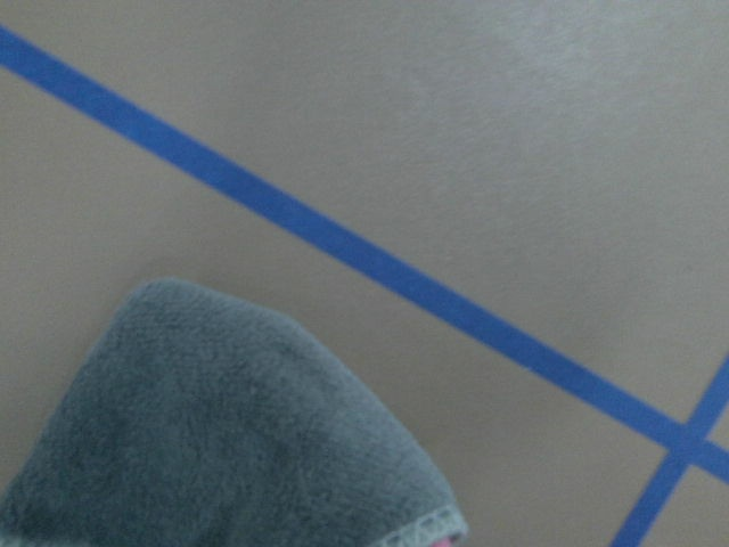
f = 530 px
Can you estimate how far the point at (138,375) is from the point at (95,239)? [cm]
They're about 4.5 centimetres apart.
If I'm looking through this camera, how far away is the point at (557,89)? [cm]
It's 17.7 centimetres away.
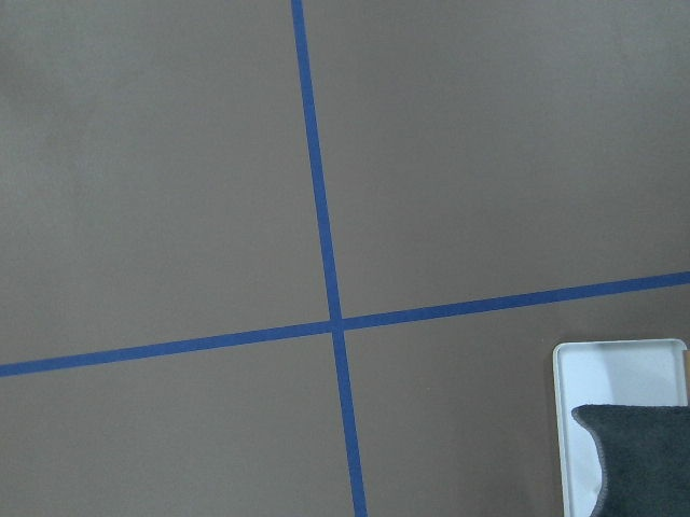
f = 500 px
Can you estimate how far the point at (658,364) is from the point at (460,437)? [cm]
They're about 17.1 centimetres apart.
If I'm looking through this camera, how far away is the point at (87,41)? [cm]
It's 45.7 centimetres away.
